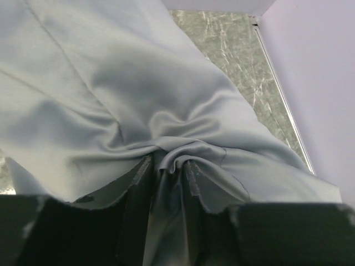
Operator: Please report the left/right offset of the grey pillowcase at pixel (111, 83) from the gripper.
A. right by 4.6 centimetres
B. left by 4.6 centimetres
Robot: B
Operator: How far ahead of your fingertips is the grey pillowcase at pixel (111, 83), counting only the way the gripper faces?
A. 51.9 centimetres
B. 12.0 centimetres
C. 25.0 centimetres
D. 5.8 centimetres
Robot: D
